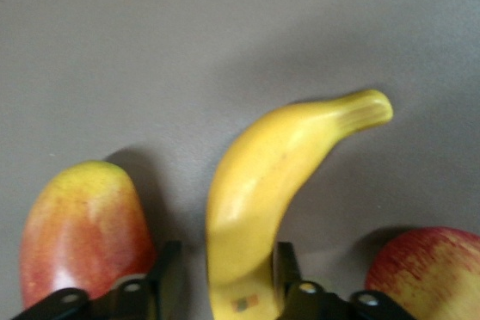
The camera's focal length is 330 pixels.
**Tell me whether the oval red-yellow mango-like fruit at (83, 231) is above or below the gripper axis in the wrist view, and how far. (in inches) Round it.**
up: 1 inch

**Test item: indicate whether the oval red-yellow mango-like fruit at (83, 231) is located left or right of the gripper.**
left

